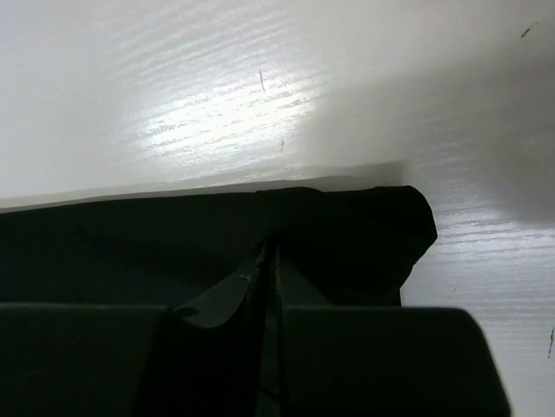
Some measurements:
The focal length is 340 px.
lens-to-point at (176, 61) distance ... 135 millimetres
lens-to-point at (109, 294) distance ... 183 millimetres
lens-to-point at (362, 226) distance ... 136 millimetres
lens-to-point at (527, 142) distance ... 119 millimetres
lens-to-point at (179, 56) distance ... 133 millimetres
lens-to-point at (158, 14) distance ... 129 millimetres
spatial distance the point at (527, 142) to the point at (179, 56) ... 133 millimetres
